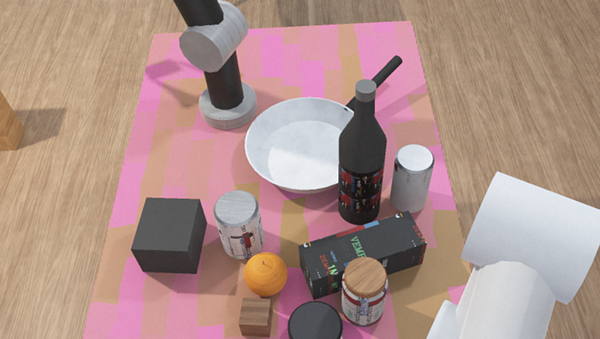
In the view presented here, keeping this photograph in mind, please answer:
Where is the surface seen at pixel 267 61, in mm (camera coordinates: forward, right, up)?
(1299, -75, 252)

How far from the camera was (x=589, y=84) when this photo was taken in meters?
2.221

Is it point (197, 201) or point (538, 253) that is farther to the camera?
point (197, 201)

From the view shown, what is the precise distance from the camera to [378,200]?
3.176ft

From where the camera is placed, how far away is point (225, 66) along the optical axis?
3.512ft

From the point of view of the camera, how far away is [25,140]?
2173mm

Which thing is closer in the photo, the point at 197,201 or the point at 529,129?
the point at 197,201

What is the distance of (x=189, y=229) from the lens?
92.2 centimetres

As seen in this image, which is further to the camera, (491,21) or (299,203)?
(491,21)

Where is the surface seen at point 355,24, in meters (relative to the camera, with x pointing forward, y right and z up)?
(1.373, 0.137, 0.358)

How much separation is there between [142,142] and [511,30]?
1897 millimetres

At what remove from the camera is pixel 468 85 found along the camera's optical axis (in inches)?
88.55

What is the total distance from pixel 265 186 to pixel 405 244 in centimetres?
30.5

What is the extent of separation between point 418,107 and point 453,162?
88.1 cm

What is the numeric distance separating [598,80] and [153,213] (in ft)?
6.493

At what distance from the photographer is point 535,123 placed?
82.72 inches

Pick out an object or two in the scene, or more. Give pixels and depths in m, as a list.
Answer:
- jar (364, 292): 0.795 m
- box (366, 240): 0.903 m

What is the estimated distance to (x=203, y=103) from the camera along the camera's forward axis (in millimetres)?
1170
